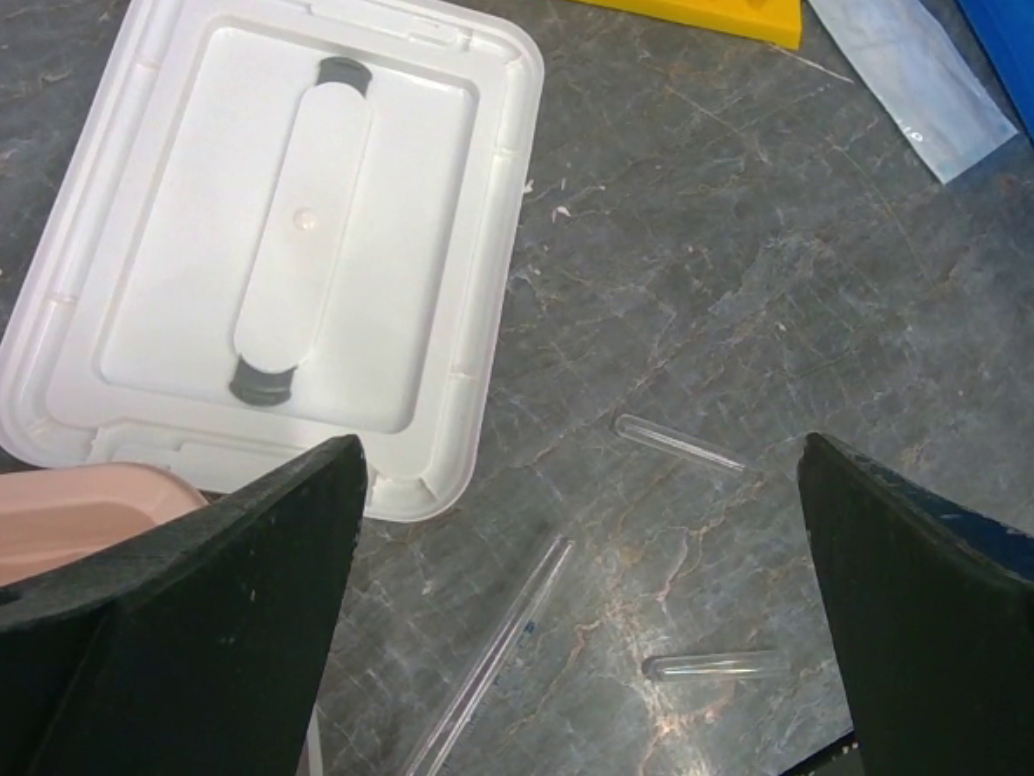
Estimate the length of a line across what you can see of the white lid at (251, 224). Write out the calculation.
Real size ~ 22.0 cm
Edges: (61, 190), (507, 271)
Size in the image = sqrt((507 - 61)**2 + (271 - 190)**2) = 453 px
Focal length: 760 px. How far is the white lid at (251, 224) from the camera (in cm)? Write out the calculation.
Distance = focal length * real size / size in the image = 760 * 22.0 / 453 = 36.9 cm
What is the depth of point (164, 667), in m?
0.078
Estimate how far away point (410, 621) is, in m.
0.365
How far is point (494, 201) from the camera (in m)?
0.420
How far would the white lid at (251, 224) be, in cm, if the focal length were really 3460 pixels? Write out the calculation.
Distance = focal length * real size / size in the image = 3460 * 22.0 / 453 = 168.0 cm
